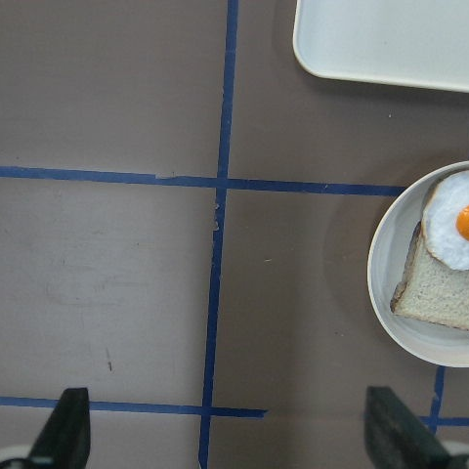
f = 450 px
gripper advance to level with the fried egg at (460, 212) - 258 millimeters
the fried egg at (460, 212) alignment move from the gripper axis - right: 232 millimeters, up: 50 millimeters
